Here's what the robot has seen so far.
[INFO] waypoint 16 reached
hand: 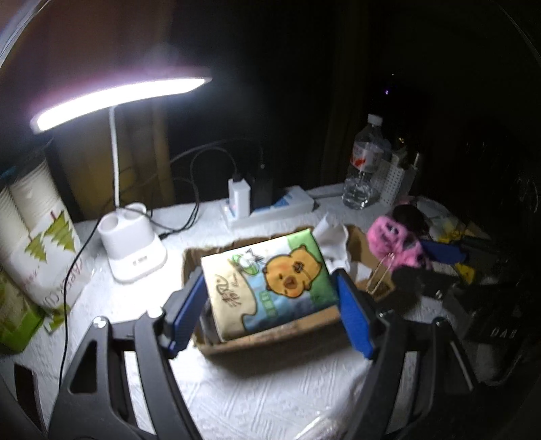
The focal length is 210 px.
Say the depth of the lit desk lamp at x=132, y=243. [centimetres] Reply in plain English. The lit desk lamp at x=132, y=243 sits about 28.0cm away.
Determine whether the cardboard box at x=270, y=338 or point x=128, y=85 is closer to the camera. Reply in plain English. I'd say point x=128, y=85.
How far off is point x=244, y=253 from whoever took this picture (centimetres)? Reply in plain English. Estimated at 10.6cm.
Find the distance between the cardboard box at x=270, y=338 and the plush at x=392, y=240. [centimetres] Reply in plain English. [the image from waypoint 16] 13.8cm
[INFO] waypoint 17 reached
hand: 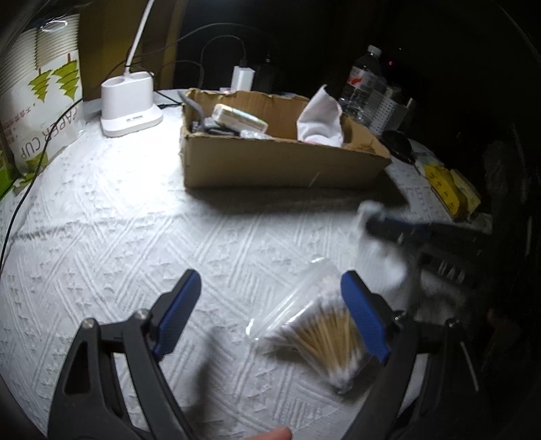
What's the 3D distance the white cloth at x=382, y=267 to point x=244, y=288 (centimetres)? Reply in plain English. Around 12.1cm.
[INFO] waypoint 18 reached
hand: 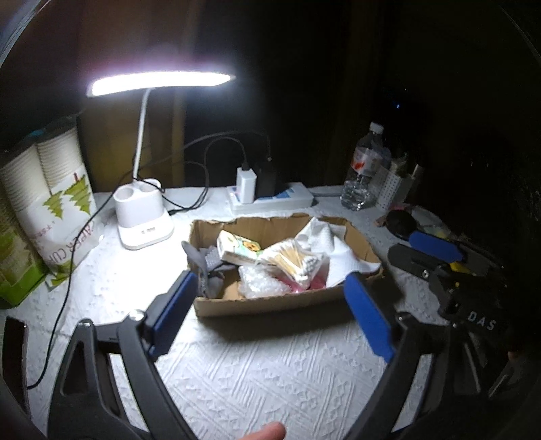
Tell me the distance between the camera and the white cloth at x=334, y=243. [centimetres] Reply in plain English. 32.0cm or so.
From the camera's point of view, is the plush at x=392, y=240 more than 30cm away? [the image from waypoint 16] no
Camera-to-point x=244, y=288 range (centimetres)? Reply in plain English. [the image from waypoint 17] Estimated at 15.6cm.
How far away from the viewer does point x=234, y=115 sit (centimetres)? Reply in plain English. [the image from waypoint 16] Estimated at 50.7cm.
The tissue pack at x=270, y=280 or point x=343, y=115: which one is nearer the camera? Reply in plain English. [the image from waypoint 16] The tissue pack at x=270, y=280.
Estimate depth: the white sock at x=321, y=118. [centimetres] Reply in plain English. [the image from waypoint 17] It's roughly 29.4cm from the lens.
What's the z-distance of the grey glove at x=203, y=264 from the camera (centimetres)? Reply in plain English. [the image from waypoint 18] Maybe 21.9cm.
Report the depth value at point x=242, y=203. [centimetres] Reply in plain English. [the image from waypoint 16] 35.4cm from the camera.
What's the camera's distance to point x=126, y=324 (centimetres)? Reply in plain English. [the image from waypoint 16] About 6.4cm.
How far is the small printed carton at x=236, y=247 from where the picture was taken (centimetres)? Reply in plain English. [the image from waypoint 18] I'd estimate 27.5cm.
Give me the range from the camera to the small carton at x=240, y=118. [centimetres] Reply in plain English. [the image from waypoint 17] Estimated at 22.6cm.
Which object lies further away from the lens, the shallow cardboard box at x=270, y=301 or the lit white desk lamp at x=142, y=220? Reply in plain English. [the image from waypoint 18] The lit white desk lamp is further away.
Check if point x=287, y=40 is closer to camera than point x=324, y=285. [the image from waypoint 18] no
